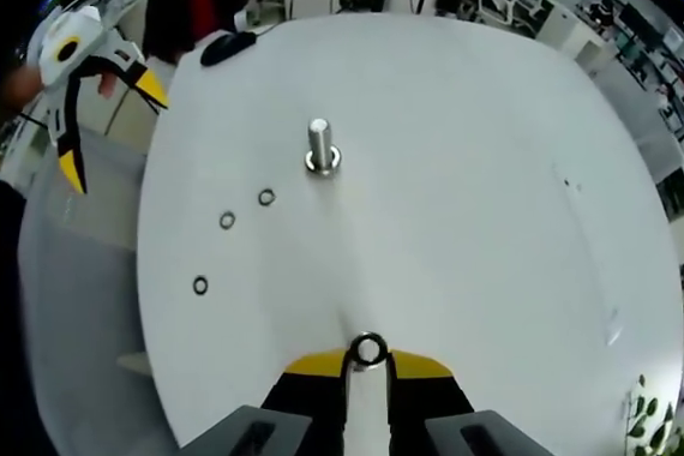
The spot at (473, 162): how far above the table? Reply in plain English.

Relative to the table, the height of the spot at (473, 162) is 0 centimeters.

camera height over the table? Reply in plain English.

The lens's height over the table is 23 centimeters.

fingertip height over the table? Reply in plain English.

To bring its tips level with the table, the hand must descend 9 centimeters.

